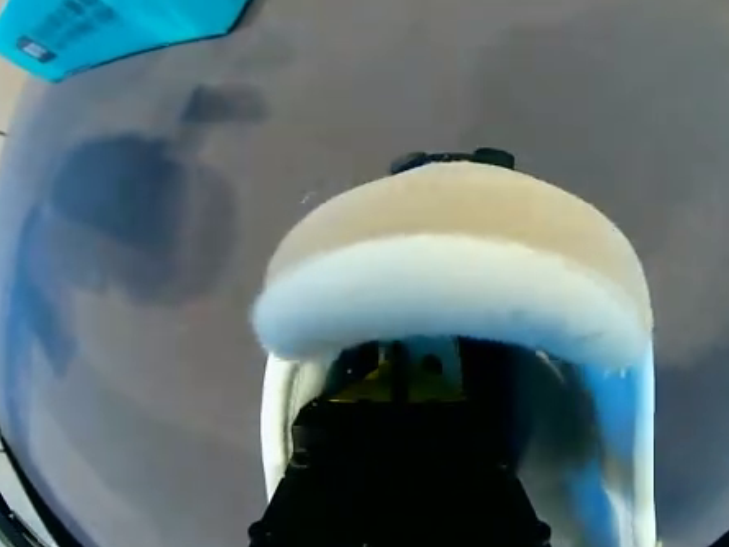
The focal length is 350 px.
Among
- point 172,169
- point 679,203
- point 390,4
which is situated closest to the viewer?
point 679,203

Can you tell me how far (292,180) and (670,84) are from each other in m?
0.207

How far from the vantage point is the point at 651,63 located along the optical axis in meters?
0.108

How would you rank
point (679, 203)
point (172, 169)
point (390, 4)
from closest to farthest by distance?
1. point (679, 203)
2. point (390, 4)
3. point (172, 169)

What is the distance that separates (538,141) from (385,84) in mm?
75

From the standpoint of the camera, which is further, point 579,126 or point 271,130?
point 271,130

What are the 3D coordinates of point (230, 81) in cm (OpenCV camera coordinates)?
(-8.2, -10.9, 16.8)

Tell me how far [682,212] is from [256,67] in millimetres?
237

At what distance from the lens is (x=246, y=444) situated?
16.1 centimetres

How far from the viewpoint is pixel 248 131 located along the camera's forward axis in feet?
0.533

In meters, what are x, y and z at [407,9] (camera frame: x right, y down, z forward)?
(0.019, -0.139, 0.142)

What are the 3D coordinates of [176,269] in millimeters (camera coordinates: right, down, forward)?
(-105, 0, 173)

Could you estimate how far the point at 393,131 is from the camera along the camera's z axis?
5.64 inches

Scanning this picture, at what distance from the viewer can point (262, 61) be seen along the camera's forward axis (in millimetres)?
162

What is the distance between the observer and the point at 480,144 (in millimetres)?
134

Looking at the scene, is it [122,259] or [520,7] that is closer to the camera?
[520,7]

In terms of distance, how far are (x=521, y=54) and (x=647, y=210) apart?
0.314 feet

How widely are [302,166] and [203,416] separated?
146 millimetres

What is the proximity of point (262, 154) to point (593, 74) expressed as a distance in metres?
0.170

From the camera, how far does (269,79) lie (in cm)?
16.0

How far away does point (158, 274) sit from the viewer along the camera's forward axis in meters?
0.177

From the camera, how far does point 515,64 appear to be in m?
0.129

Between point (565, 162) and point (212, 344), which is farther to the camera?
point (212, 344)
